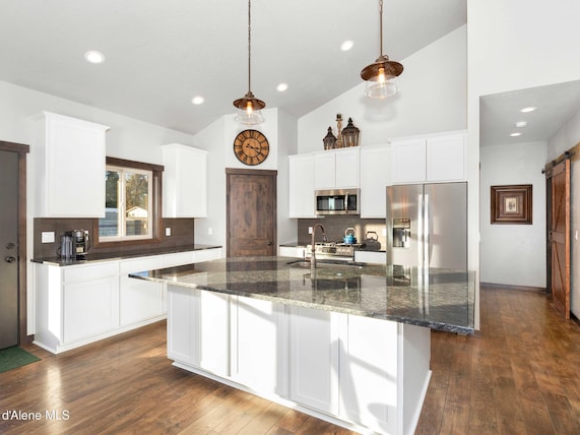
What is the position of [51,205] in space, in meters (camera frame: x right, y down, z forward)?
(-2.45, -0.12, 3.39)

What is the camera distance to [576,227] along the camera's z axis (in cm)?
415

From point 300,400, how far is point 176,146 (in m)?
3.79

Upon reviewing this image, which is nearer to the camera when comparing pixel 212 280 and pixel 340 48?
pixel 212 280

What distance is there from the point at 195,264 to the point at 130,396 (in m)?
1.09

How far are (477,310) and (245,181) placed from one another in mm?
3582

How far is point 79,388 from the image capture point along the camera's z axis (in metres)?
2.60

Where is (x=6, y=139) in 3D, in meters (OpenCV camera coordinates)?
(-2.86, -0.79, 3.34)

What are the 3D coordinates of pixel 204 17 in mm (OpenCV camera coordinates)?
(-825, -1929, 3194)

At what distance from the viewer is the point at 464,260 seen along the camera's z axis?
12.4 ft

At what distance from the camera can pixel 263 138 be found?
5.23 m

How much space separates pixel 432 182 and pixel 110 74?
392 cm

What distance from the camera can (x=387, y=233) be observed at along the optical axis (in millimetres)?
4322

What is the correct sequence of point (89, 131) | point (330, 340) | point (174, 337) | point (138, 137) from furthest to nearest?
point (138, 137), point (89, 131), point (174, 337), point (330, 340)

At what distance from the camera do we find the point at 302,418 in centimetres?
218

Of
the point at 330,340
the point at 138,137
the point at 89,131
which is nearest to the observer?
the point at 330,340

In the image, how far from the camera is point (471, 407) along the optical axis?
7.70 feet

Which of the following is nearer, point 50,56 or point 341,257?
point 50,56

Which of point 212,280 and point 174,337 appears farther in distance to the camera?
point 174,337

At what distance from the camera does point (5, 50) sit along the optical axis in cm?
294

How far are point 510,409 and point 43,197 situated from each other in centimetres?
451

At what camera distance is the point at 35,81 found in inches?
134

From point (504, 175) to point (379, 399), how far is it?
5615mm
